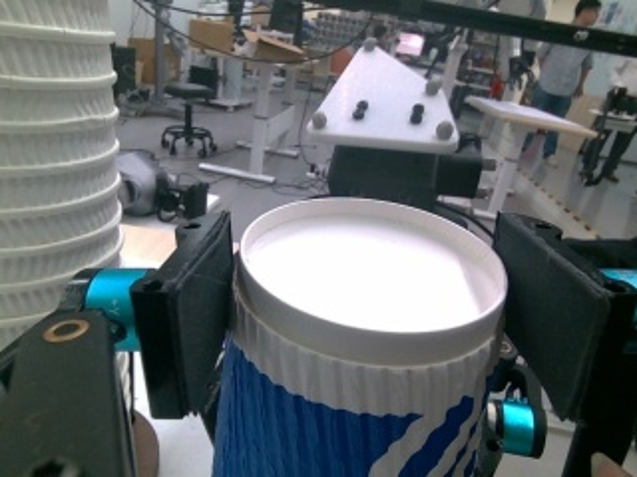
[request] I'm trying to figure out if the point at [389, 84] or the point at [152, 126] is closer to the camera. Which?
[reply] the point at [389, 84]
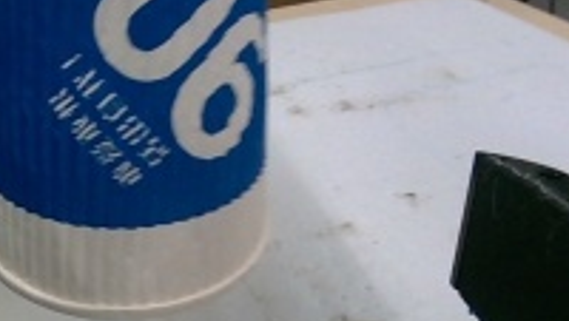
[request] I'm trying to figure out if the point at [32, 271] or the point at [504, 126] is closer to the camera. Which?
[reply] the point at [32, 271]
